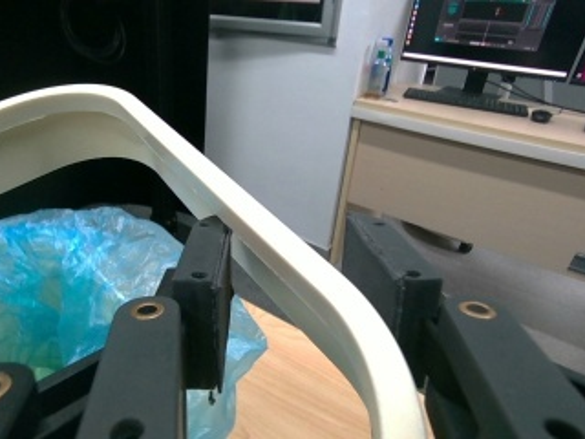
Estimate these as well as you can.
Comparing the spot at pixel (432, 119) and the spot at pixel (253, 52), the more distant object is the spot at pixel (253, 52).
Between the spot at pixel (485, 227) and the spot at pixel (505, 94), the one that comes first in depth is the spot at pixel (485, 227).
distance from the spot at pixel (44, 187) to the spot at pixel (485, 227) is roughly 1.60 m
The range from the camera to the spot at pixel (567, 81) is 1.46 m.
